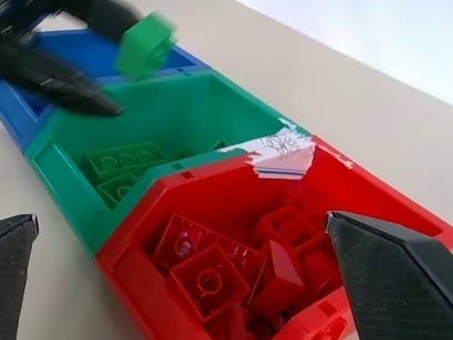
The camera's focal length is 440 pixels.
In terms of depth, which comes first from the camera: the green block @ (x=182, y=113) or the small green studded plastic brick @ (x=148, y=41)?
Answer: The small green studded plastic brick is closer to the camera.
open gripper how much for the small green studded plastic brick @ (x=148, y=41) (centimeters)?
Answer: About 4.3 cm across.
